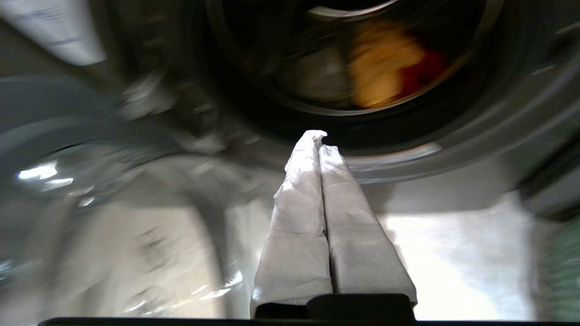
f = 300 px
Estimate the camera's range to the spot at x=528, y=84. No need to be exact. Reply in plain English. Answer: Somewhere near 0.38 m.
the depth at the spot at x=437, y=291? No need to be exact. Reply in plain English. Answer: Estimated at 0.75 m.
Between the spot at x=521, y=256 and the spot at x=495, y=166, what's closest to the camera? Reply in plain English. Answer: It's the spot at x=495, y=166.
What is the distance between the camera and the spot at x=498, y=296? No need to be exact. Reply in plain English. Answer: I'd say 0.70 m.
what depth is the spot at x=507, y=275 at
No need to be exact. Reply in plain English. Answer: 0.71 m from the camera.
How far does the spot at x=528, y=84 sit from the spot at x=507, y=275? No need to be exact. Reply in plain English. Answer: Looks like 0.54 m.
Is distance camera to the spot at x=400, y=246 smaller than 1 m? Answer: Yes.
